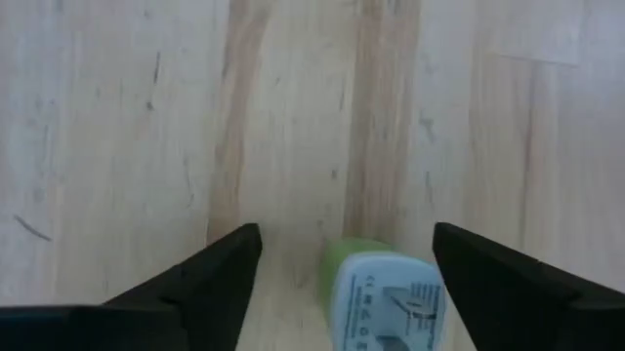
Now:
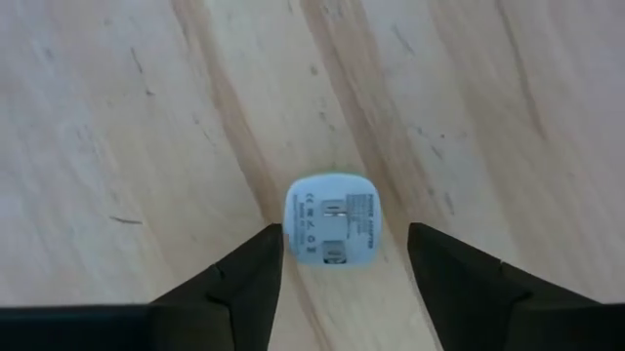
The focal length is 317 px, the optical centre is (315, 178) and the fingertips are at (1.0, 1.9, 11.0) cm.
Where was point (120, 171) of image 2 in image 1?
[61, 171]
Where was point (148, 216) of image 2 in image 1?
[63, 234]
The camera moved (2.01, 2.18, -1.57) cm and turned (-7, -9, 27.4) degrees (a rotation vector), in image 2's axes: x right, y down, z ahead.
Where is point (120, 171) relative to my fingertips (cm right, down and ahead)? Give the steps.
Same point in image 1: (61, 171)
Lens distortion: small
Without the rotation = (61, 171) rotated by (7, 9, -27.4) degrees = (148, 230)
Parallax in y = 230 - 171 = 59 px
Pixels from centre = 230 - 178 = 52 px
Depth = (focal length · move down - pixels from centre · move ahead) / parallax = (317 · 2.18 - 52 · (-1.57)) / 59 = (691.06 - (-81.64)) / 59 = 772.7 / 59 = 13.1 cm
Right of the camera = (x - centre x) · depth / focal length = (120 - 315) · 13.1 / 317 = -8.1 cm
Down from the camera = (y - centre y) · depth / focal length = (171 - 178) · 13.1 / 317 = -0.3 cm
Offset = (right, down, depth) - fingertips = (-8.1, -0.3, 13.1) - (1.0, 1.9, 11.0) = (-9.1, -2.2, 2.1) cm
Is that point where the fingertips would close? no
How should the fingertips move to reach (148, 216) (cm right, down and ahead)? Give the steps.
Same point in image 1: (63, 234)
Lens distortion: small
Without the rotation = (63, 234) rotated by (7, 9, -27.4) degrees = (178, 278)
Parallax in y = 278 - 216 = 62 px
Pixels from centre = 278 - 178 = 100 px
Depth = (focal length · move down - pixels from centre · move ahead) / parallax = (317 · 2.18 - 100 · (-1.57)) / 62 = (691.06 - (-157)) / 62 = 848.06 / 62 = 13.7 cm
Right of the camera = (x - centre x) · depth / focal length = (148 - 315) · 13.7 / 317 = -7.2 cm
Down from the camera = (y - centre y) · depth / focal length = (216 - 178) · 13.7 / 317 = 1.6 cm
Offset = (right, down, depth) - fingertips = (-7.2, 1.6, 13.7) - (1.0, 1.9, 11.0) = (-8.2, -0.3, 2.7) cm
Is that point where the fingertips would close? no
